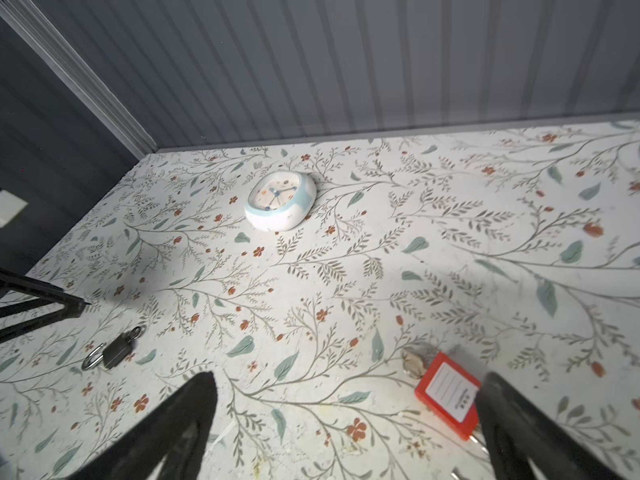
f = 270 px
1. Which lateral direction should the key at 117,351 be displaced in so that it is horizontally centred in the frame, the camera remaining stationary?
right
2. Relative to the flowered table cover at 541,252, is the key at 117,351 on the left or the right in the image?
left
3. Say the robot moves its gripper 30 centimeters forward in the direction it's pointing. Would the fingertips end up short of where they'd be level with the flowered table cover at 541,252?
no
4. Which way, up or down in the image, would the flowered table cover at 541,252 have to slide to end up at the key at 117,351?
down
